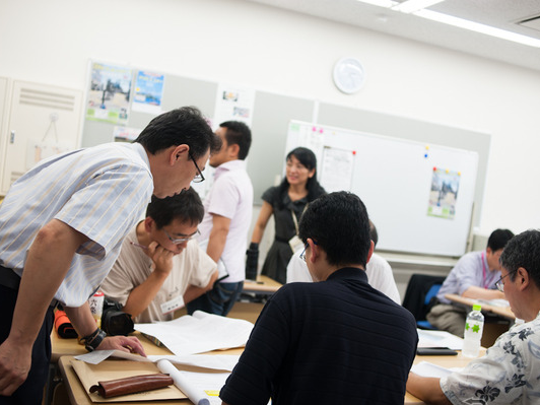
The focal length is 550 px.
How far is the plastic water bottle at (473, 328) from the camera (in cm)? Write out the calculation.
Edge pixels: (477, 304), (468, 358)
True span ≈ 24.9 cm
Span in pixels = √((477 − 468)² + (358 − 304)²) = 55 px
Depth = focal length × true span / span in pixels = 550 × 24.9 / 55 = 249.0 cm
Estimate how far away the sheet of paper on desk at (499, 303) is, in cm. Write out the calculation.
Edge pixels: (487, 302), (508, 303)
True span ≈ 16.8 cm
Span in pixels = √((508 − 487)² + (303 − 302)²) = 21 px
Depth = focal length × true span / span in pixels = 550 × 16.8 / 21 = 440.0 cm
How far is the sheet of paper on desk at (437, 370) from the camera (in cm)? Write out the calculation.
Edge pixels: (410, 371), (460, 368)
True span ≈ 19.2 cm
Span in pixels = √((460 − 410)² + (371 − 368)²) = 50 px
Depth = focal length × true span / span in pixels = 550 × 19.2 / 50 = 211.2 cm
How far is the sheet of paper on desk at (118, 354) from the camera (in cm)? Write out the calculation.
Edge pixels: (74, 357), (152, 361)
True span ≈ 25.6 cm
Span in pixels = √((152 − 74)² + (361 − 357)²) = 78 px
Depth = focal length × true span / span in pixels = 550 × 25.6 / 78 = 180.5 cm
